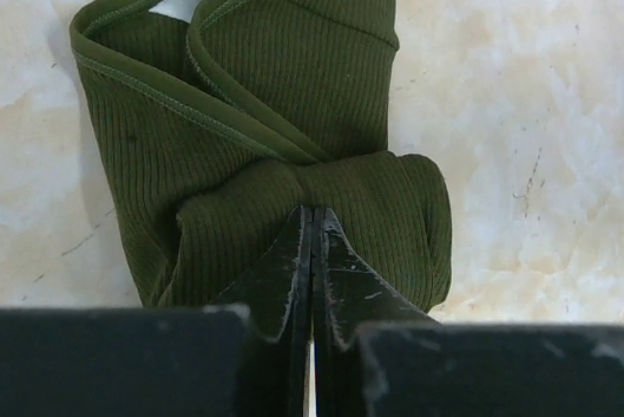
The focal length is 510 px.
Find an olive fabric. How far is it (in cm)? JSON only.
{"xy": [238, 96], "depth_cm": 15.6}
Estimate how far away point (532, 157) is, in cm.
22.9
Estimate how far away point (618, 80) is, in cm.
25.7
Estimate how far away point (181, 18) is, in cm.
15.7
